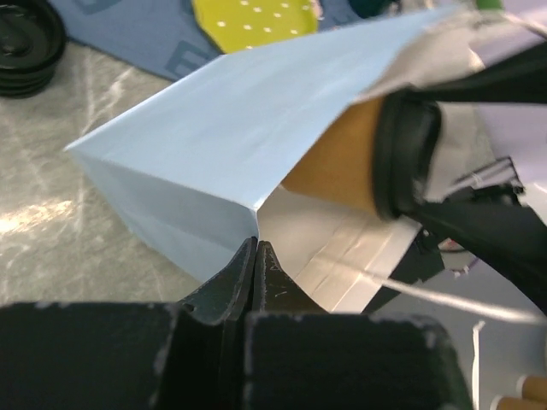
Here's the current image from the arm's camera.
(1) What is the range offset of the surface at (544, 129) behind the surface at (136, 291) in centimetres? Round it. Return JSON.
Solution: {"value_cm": 32}
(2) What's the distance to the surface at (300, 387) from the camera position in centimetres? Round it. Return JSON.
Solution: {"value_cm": 3}
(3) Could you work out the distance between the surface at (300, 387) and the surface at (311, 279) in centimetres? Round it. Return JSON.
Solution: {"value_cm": 21}
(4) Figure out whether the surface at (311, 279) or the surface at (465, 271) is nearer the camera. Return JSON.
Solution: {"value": "surface at (311, 279)"}
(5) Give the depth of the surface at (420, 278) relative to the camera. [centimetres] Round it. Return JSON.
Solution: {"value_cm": 55}
